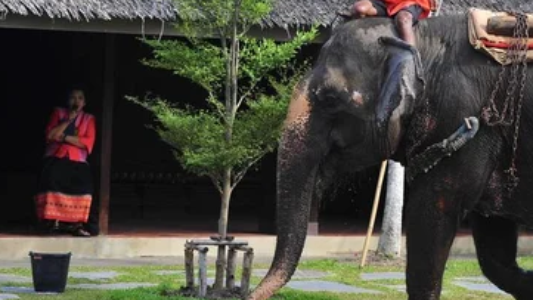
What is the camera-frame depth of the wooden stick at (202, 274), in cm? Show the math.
Edge pixels: (203, 245), (202, 297)
True size across the view ≈ 32.6 cm
Size in the image = √((203 - 202)² + (297 - 245)²) = 52 px
Focal length ≈ 1710 px
Depth = focal length · true size / size in the image = 1710 · 32.6 / 52 = 1072.0 cm
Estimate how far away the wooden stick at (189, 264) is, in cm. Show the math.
Edge pixels: (189, 246), (188, 289)
True size across the view ≈ 28.2 cm
Size in the image = √((189 - 188)² + (289 - 246)²) = 43 px
Depth = focal length · true size / size in the image = 1710 · 28.2 / 43 = 1121.4 cm
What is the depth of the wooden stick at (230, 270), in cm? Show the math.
Edge pixels: (232, 245), (229, 289)
True size across the view ≈ 28.6 cm
Size in the image = √((232 - 229)² + (289 - 245)²) = 44 px
Depth = focal length · true size / size in the image = 1710 · 28.6 / 44 = 1111.5 cm
